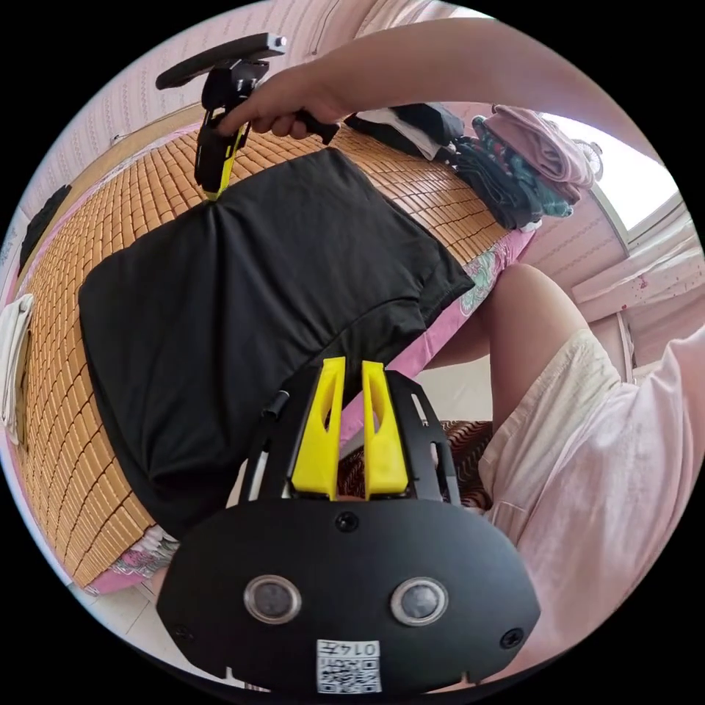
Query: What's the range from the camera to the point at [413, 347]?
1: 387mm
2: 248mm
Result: 2
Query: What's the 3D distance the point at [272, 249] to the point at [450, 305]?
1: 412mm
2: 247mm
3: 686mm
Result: 2
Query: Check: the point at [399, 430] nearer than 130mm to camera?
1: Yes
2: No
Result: 1
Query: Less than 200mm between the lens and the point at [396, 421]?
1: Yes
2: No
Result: 1
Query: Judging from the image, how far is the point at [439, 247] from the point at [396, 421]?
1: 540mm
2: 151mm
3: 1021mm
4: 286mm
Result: 4
